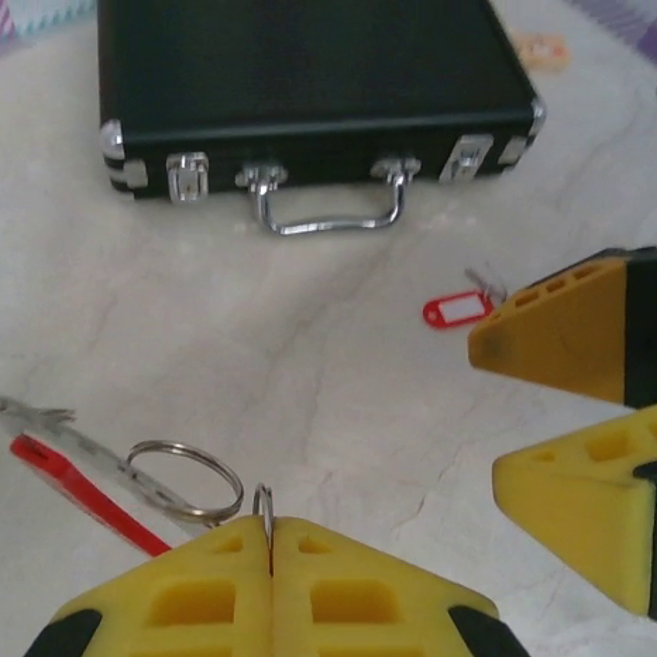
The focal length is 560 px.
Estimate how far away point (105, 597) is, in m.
0.07
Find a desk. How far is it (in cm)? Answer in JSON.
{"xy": [247, 353], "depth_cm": 34.9}
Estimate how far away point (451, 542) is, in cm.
30.6
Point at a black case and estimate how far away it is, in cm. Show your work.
Position in the image: (309, 71)
Edge pixels: (100, 117), (544, 117)
Size in pixels = 544 - 100 = 444 px
Actual size ≈ 29.2 cm
Depth = focal length * actual size / size in pixels = 560 * 29.2 / 444 = 36.8 cm
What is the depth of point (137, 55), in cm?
36.5
